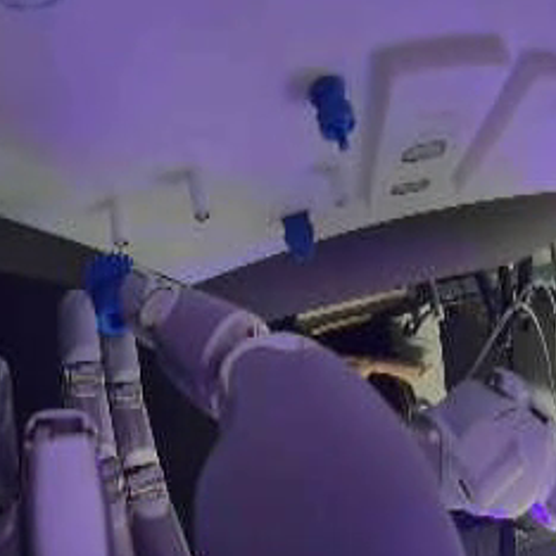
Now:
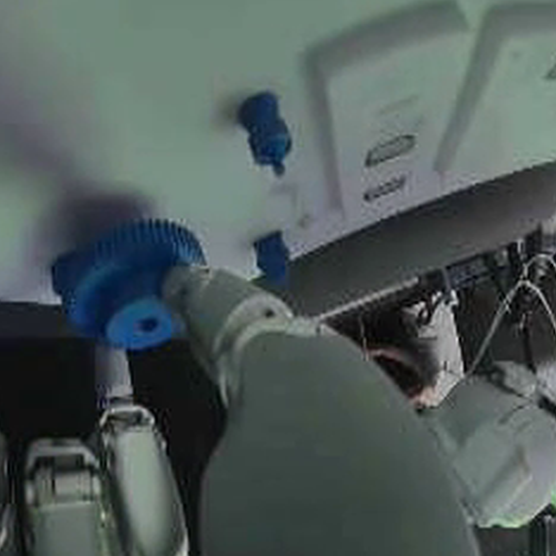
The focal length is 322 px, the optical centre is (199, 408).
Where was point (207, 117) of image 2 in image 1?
[281, 86]
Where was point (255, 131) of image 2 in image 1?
[323, 108]
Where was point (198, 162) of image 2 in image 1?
[259, 126]
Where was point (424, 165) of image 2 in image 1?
[446, 173]
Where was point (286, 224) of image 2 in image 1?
[317, 204]
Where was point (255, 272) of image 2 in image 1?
[280, 246]
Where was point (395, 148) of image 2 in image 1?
[428, 151]
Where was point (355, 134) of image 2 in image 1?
[398, 132]
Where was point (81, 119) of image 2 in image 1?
[175, 54]
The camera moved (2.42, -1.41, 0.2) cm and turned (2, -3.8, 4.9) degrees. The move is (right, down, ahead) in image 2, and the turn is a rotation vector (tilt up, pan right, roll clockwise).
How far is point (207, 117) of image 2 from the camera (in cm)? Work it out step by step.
In image 1: (281, 86)
Lens distortion: too large to triangulate
Depth ≈ 8.8 cm
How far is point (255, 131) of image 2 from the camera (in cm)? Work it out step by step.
In image 1: (323, 108)
Lens distortion: too large to triangulate
Depth ≈ 8.8 cm
